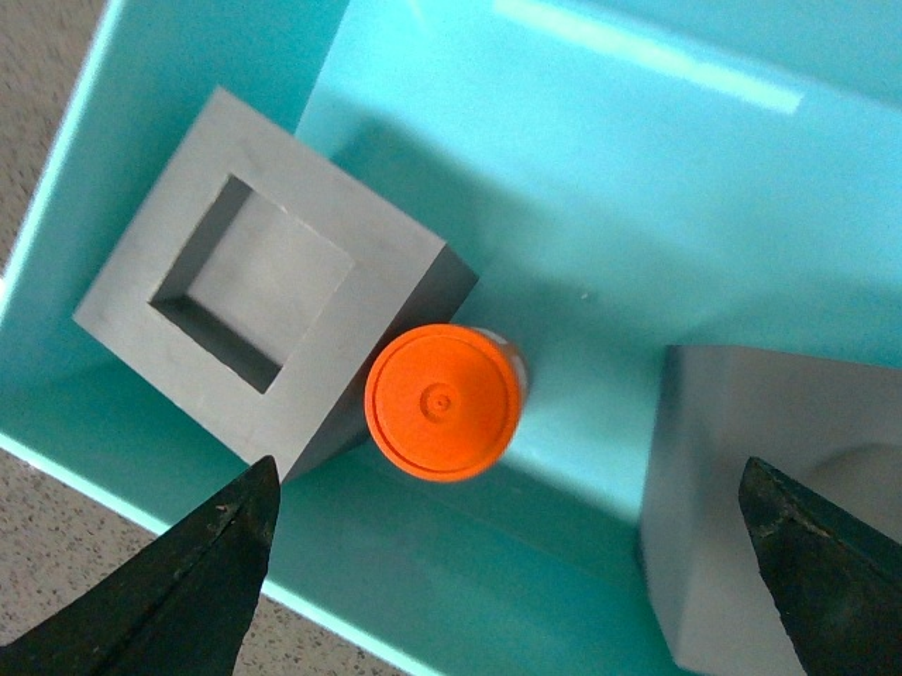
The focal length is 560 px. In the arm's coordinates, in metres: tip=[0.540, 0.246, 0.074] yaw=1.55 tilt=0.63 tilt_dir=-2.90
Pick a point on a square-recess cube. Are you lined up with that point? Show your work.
Square-recess cube: at (261, 275)
Going straight down, the gripper lands at: (517, 440)
Offset right in the image ≈ -0.087 m
Offset up in the image ≈ 0.051 m
Image right, in the arm's axes = (cos(yaw), sin(yaw)) = (cos(1.55), sin(1.55)) = (0.021, 1.000)
Image up, in the arm's axes = (-sin(yaw), cos(yaw)) = (-1.000, 0.021)
Move = offset right × image right + offset up × image up = -0.087 × (0.021, 1.000) + 0.051 × (-1.000, 0.021) = (-0.053, -0.086) m
Goal = tip + move = (0.540, 0.246) + (-0.053, -0.086) = (0.487, 0.160) m
Distance to move = √((-0.053)² + (-0.086)²) = 0.101 m
Lined up (within 0.02 m)? 0.101 ≥ 0.02, so no
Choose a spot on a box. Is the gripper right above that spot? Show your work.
Box: at (653, 175)
Going straight down, the gripper lands at: (517, 440)
Offset right in the image ≈ 0.050 m
Offset up in the image ≈ 0.103 m
Image right, in the arm's axes = (cos(yaw), sin(yaw)) = (cos(1.55), sin(1.55)) = (0.021, 1.000)
Image up, in the arm's axes = (-sin(yaw), cos(yaw)) = (-1.000, 0.021)
Move = offset right × image right + offset up × image up = 0.050 × (0.021, 1.000) + 0.103 × (-1.000, 0.021) = (-0.102, 0.052) m
Goal = tip + move = (0.540, 0.246) + (-0.102, 0.052) = (0.438, 0.298) m
Distance to move = √((-0.102)² + 0.052²) = 0.114 m
Lined up (within 0.02 m)? 0.114 ≥ 0.02, so no
